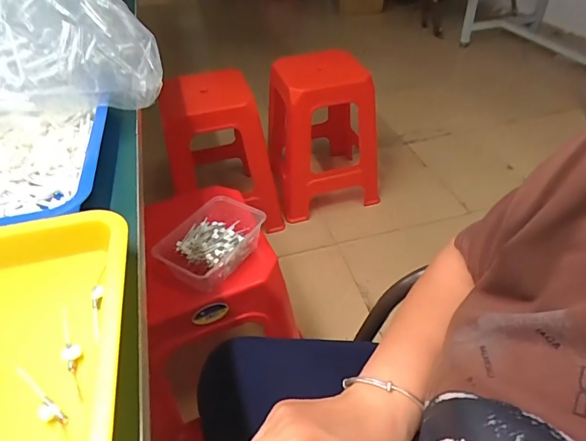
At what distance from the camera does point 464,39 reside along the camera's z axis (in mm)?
2195

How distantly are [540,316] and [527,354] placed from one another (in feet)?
0.084

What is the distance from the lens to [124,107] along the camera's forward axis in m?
0.553

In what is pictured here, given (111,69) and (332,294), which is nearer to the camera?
(111,69)

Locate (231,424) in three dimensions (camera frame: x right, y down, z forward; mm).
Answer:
(-78, 261, 535)

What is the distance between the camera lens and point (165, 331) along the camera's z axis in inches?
26.56

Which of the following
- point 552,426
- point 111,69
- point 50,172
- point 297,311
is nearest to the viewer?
point 552,426

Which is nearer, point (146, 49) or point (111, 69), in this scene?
point (111, 69)

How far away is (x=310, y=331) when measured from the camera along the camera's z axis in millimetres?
1193

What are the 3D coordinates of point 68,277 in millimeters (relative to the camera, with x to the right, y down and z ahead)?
(-189, 48, 353)

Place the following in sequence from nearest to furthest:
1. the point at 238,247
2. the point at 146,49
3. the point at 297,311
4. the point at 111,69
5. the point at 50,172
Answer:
the point at 50,172 → the point at 111,69 → the point at 146,49 → the point at 238,247 → the point at 297,311

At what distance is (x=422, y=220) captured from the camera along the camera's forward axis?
143.8 centimetres

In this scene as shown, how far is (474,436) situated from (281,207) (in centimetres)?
123.7

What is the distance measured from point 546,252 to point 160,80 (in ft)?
1.700

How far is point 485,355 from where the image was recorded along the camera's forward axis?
25.5cm

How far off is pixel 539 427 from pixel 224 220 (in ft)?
1.944

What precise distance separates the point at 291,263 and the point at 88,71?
2.926ft

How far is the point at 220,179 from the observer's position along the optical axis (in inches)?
66.11

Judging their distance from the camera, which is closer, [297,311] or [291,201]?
[297,311]

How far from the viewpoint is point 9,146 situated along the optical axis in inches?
19.23

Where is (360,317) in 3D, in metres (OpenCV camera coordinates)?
(0.195, 0.280, 1.210)

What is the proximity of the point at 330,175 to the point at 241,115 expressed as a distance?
0.368 metres

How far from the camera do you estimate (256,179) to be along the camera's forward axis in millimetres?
1381
